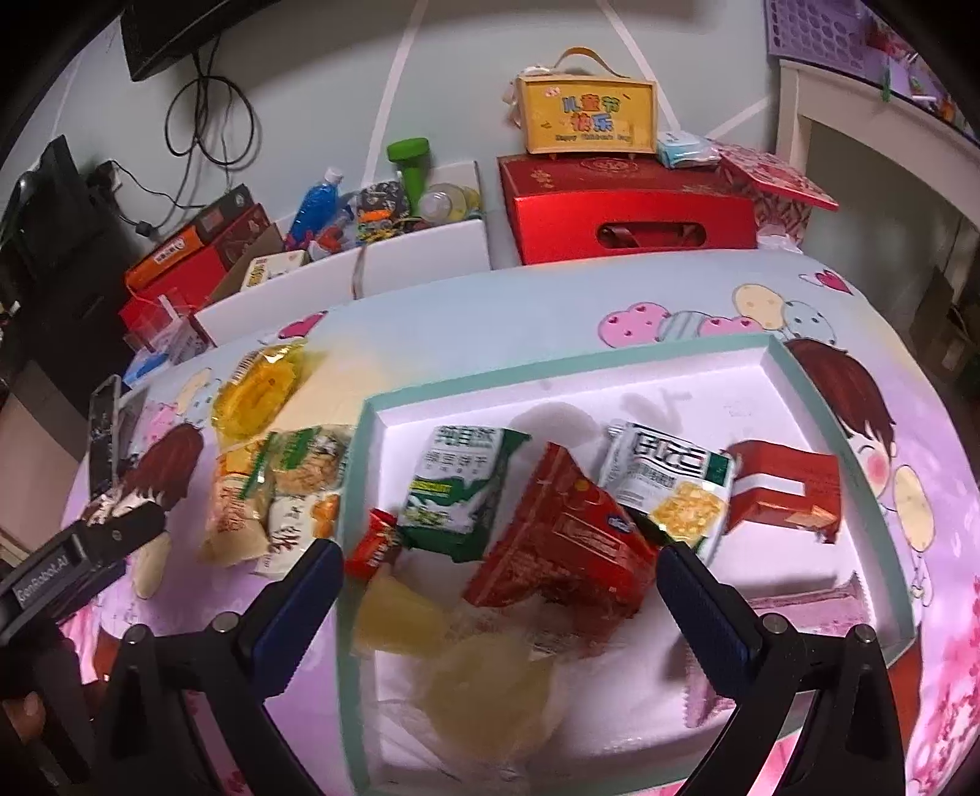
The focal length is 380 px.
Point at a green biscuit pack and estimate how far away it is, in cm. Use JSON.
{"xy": [457, 490], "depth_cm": 18.4}
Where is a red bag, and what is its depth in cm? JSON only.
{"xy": [564, 545], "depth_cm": 13.5}
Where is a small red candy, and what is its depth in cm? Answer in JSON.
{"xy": [374, 545], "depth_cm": 18.0}
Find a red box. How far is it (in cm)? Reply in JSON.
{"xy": [784, 490], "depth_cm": 15.0}
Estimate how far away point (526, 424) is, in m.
0.233
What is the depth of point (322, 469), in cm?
20.4
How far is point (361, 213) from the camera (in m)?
0.515
